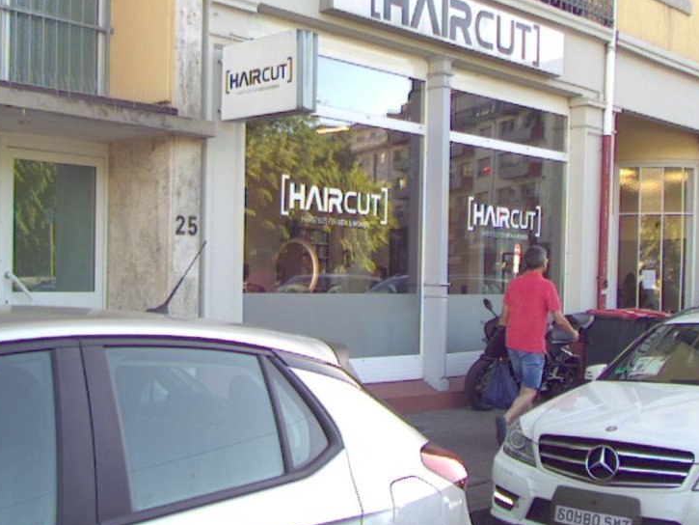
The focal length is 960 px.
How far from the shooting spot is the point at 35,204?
907 centimetres

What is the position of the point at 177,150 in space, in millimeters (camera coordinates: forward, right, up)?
(7636, -1398, 876)

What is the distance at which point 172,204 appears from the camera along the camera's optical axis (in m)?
7.61

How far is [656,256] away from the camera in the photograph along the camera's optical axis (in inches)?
641

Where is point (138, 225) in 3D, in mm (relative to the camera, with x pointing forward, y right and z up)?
(7871, -1779, 301)

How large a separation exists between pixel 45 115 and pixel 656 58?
9.51 metres

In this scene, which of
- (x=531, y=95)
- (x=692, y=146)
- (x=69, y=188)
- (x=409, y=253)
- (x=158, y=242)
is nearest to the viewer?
(x=158, y=242)

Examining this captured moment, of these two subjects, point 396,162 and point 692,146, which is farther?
point 692,146

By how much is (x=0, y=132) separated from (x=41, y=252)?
188cm

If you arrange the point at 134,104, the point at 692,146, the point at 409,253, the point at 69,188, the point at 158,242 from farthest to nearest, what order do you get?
the point at 692,146 → the point at 409,253 → the point at 69,188 → the point at 158,242 → the point at 134,104

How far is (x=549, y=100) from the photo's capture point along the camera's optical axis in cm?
1224

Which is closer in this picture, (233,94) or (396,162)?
(233,94)

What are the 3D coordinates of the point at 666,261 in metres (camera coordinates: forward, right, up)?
(18.09, 5.56, 0.01)

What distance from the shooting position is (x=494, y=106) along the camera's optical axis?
13625 mm

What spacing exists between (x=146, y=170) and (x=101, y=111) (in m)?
1.01

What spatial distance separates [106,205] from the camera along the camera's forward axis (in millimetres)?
8150

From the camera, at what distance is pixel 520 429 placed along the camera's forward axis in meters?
5.92

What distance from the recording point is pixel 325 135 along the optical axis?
1644 cm

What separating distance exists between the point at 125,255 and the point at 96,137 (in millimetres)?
1020

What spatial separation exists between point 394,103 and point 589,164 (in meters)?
3.66

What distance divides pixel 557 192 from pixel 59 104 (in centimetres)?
776

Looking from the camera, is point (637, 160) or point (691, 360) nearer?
point (691, 360)

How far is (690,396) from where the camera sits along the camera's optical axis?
5.74 metres
